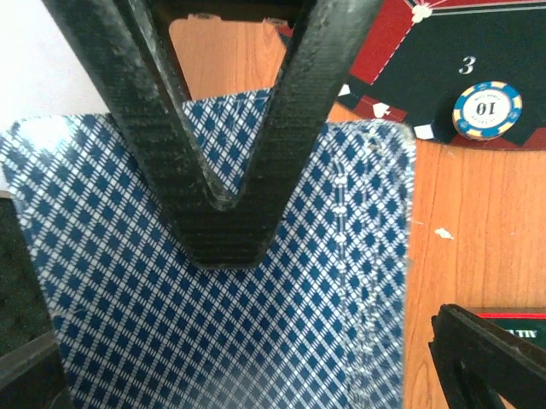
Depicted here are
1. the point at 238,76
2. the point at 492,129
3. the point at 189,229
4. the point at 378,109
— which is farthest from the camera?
the point at 238,76

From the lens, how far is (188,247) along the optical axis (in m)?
0.068

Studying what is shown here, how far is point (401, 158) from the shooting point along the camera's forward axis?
6.6 centimetres

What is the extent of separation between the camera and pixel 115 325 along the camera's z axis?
0.232 ft

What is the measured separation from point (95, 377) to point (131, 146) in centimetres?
5.0

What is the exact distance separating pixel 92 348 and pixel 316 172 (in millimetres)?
60

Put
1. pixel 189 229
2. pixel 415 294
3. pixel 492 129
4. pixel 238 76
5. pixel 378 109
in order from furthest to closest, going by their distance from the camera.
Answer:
pixel 238 76 → pixel 378 109 → pixel 415 294 → pixel 492 129 → pixel 189 229

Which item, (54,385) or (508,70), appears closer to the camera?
(54,385)

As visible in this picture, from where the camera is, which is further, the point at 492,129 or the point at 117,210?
the point at 492,129

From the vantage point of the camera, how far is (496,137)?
0.781 ft

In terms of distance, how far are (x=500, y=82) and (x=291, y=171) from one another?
264 mm

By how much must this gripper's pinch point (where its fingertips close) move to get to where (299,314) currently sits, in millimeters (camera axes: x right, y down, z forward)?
(5, -10, -20)

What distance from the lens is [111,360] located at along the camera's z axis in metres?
0.071

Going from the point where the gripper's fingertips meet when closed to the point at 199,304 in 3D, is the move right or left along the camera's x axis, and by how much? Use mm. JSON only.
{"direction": "left", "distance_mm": 17}

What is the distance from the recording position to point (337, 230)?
0.231 feet

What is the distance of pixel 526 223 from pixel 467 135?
75mm

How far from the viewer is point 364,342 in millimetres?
75

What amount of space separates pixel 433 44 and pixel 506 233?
0.528 ft

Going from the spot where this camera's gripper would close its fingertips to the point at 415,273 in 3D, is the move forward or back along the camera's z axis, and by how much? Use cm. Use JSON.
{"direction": "forward", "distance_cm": 16.7}

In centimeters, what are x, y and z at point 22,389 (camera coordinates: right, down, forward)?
(-4.7, 3.5, 6.2)

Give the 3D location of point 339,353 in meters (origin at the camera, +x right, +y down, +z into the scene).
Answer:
(0.016, 0.034, 0.076)

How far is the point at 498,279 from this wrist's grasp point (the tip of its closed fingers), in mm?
215

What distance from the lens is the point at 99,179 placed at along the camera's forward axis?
0.218 feet

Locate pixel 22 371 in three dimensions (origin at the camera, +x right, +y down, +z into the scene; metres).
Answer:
(-0.047, 0.031, 0.063)

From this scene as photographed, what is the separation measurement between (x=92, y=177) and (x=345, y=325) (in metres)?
0.062

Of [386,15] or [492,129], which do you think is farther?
[386,15]

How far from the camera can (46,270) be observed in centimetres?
6.6
